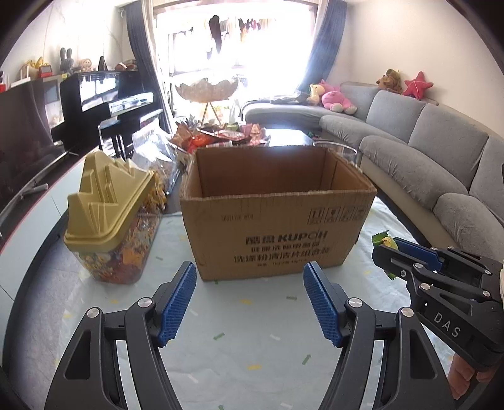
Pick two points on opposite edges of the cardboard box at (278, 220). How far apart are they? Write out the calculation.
Actual size ≈ 20.3 cm
Edge pixels: (277, 147), (280, 275)
Size in pixels = √((280 − 277)² + (275 − 147)²) = 128 px
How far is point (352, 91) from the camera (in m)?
1.84
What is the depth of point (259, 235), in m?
0.22
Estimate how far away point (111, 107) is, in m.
1.05
